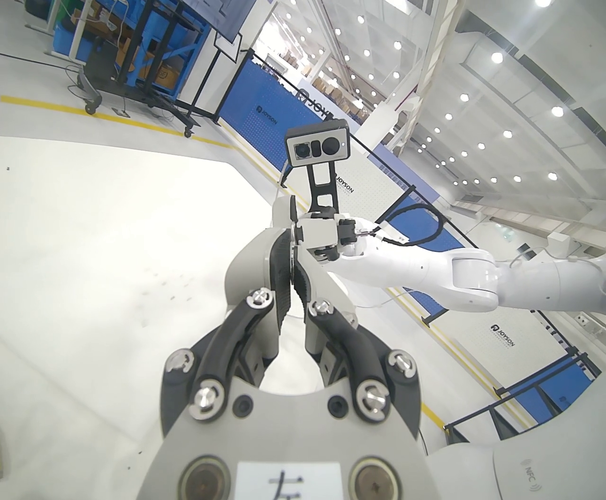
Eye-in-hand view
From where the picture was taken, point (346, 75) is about 5.54 meters away.
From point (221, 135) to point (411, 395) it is 3.70 meters.
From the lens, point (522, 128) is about 3.64 meters away.
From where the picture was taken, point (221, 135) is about 3.18 meters away.
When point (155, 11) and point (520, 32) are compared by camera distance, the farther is point (520, 32).
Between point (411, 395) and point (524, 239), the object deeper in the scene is point (524, 239).
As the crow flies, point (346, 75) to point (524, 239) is 5.78 meters.
